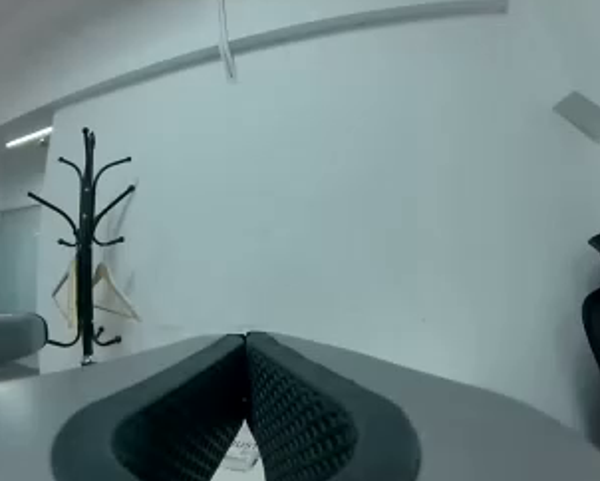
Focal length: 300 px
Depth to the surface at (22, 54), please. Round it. 127 cm
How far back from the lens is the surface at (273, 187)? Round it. 104 cm
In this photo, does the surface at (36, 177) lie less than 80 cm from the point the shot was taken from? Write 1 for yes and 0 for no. 0
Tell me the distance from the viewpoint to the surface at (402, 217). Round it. 98 cm
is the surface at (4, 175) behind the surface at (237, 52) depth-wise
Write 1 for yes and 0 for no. 1
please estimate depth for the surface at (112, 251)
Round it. 109 cm
